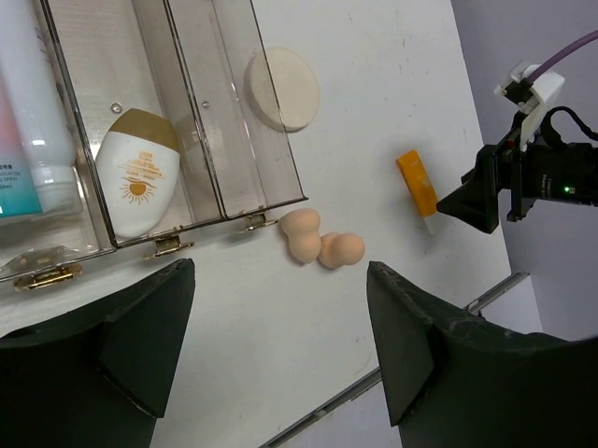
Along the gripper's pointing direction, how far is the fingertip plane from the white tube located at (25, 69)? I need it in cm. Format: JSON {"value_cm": 13.8}
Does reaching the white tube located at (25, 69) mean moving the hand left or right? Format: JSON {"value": "left"}
